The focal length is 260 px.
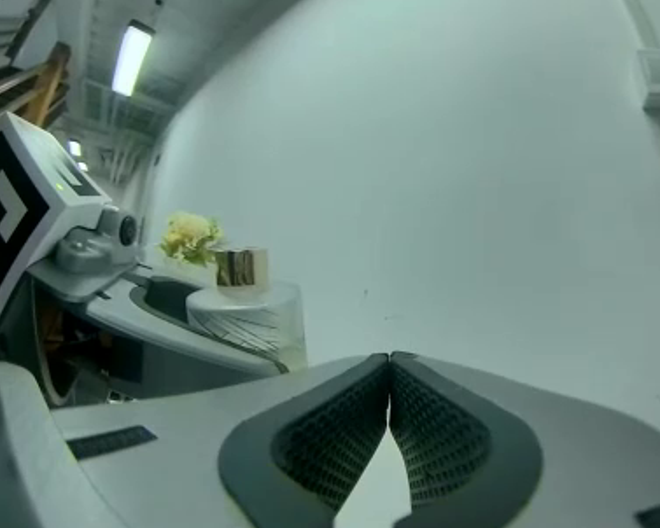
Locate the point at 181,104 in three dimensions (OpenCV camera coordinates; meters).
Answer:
(-1.346, -1.276, 1.934)

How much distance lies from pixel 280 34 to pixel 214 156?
60.9cm

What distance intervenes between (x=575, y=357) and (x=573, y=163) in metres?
0.270

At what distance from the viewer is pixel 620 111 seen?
17.4cm

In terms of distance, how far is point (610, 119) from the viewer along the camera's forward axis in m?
0.188

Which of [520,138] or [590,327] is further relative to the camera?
[520,138]

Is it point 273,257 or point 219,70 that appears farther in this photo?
point 219,70

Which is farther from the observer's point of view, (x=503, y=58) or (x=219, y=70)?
(x=219, y=70)

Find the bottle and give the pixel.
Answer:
(251, 305)

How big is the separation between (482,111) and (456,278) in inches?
11.03

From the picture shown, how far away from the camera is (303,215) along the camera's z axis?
65.9 centimetres

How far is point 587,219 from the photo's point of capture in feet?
0.774

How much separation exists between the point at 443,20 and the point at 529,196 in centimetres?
40.9

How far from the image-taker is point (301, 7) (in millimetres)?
720

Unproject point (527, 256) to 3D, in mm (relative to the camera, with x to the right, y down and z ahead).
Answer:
(269, 0, 301)

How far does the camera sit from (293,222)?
2.262ft

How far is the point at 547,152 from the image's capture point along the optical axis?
26.3 cm

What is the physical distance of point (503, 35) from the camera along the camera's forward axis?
0.274 meters
